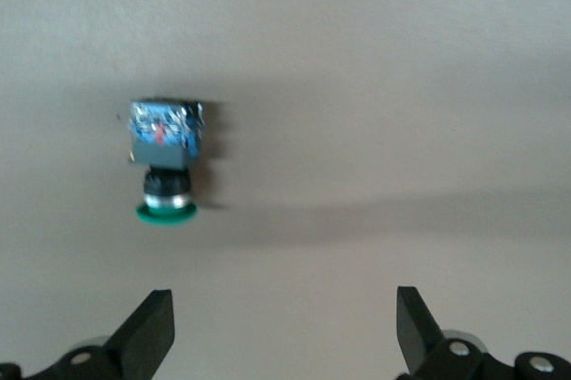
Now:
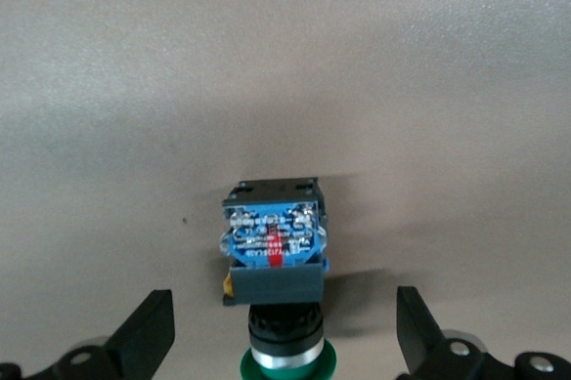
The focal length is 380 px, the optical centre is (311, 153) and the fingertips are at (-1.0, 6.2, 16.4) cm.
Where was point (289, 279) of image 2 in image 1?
[165, 153]
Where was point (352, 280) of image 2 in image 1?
[219, 173]
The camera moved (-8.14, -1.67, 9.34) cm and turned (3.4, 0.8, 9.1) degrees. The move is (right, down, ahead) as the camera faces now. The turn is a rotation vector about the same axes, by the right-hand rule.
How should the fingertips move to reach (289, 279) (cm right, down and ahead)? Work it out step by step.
In image 1: (165, 153)
Lens distortion: small
Without the rotation = (165, 153) rotated by (-3.4, -0.8, -9.1) degrees = (162, 199)
Disparity in x = 162 - 289 = -127 px
Pixels from centre = 162 - 311 = -149 px
Depth = (focal length * move right - pixels from centre * move ahead) / disparity = (380 * (-8.14) - (-149) * 9.34) / (-127) = (-3093.2 - (-1391.66)) / (-127) = -1701.54 / (-127) = 13.4 cm
Right of the camera = (x - centre x) * depth / focal length = (289 - 311) * 13.4 / 380 = -0.8 cm
Down from the camera = (y - centre y) * depth / focal length = (279 - 153) * 13.4 / 380 = 4.4 cm
Offset = (right, down, depth) - fingertips = (-0.8, 4.4, 13.4) - (-1.0, 6.2, 16.4) = (0.2, -1.8, -3.0) cm
Between the fingers? no
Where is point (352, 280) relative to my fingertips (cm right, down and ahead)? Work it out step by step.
In image 1: (219, 173)
Lens distortion: small
Without the rotation = (219, 173) rotated by (-3.4, -0.8, -9.1) degrees = (219, 211)
Disparity in x = 219 - 352 = -133 px
Pixels from centre = 219 - 311 = -92 px
Depth = (focal length * move right - pixels from centre * move ahead) / disparity = (380 * (-8.14) - (-92) * 9.34) / (-133) = (-3093.2 - (-859.28)) / (-133) = -2233.92 / (-133) = 16.8 cm
Right of the camera = (x - centre x) * depth / focal length = (352 - 311) * 16.8 / 380 = 1.8 cm
Down from the camera = (y - centre y) * depth / focal length = (280 - 153) * 16.8 / 380 = 5.6 cm
Offset = (right, down, depth) - fingertips = (1.8, 5.6, 16.8) - (-1.0, 6.2, 16.4) = (2.8, -0.6, 0.4) cm
Between the fingers? maybe
